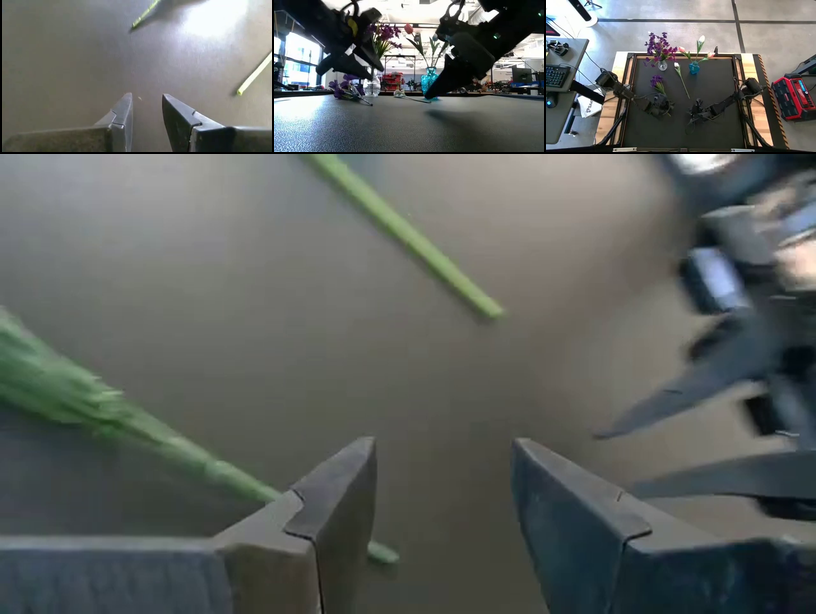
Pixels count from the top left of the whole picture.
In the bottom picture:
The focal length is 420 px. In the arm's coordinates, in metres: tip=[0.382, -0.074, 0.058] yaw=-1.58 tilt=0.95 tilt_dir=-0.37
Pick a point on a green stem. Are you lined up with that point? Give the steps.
Green stem: at (183, 450)
Going straight down, the gripper lands at: (363, 511)
Error right in the image ≈ -0.066 m
Error up in the image ≈ 0.014 m
Image right, in the arm's axes = (cos(yaw), sin(yaw)) = (cos(-1.58), sin(-1.58)) = (-0.009, -1.000)
Image up, in the arm's axes = (-sin(yaw), cos(yaw)) = (1.000, -0.009)
Move = error right × image right + error up × image up = -0.066 × (-0.009, -1.000) + 0.014 × (1.000, -0.009) = (0.015, 0.066) m
Goal = tip + move = (0.382, -0.074) + (0.015, 0.066) = (0.397, -0.008) m
Distance to move = √(0.015² + 0.066²) = 0.068 m
Lined up (within 0.02 m)? 0.068 ≥ 0.02, so no
